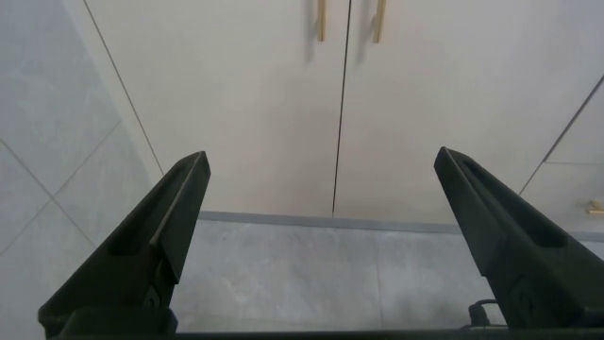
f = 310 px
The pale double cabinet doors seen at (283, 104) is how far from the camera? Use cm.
53.8 cm
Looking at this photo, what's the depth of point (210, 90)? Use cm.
53.1 cm
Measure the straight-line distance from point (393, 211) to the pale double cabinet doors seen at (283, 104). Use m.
0.370 m
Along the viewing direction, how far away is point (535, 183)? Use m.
0.607 m
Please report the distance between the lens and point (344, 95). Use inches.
20.3 in
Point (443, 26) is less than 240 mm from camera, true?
Nope
